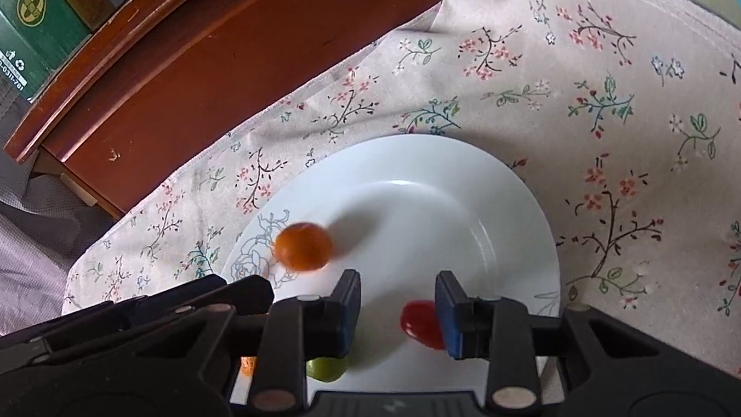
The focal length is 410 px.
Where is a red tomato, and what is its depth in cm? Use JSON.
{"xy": [420, 323], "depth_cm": 17.8}
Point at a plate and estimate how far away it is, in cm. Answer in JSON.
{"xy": [487, 199], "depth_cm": 20.8}
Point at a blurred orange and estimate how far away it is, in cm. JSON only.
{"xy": [303, 246], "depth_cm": 22.5}
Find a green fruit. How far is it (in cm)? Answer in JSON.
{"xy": [325, 368], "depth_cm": 17.8}
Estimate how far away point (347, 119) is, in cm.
31.0
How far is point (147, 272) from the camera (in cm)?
31.8
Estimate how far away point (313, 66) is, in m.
0.335
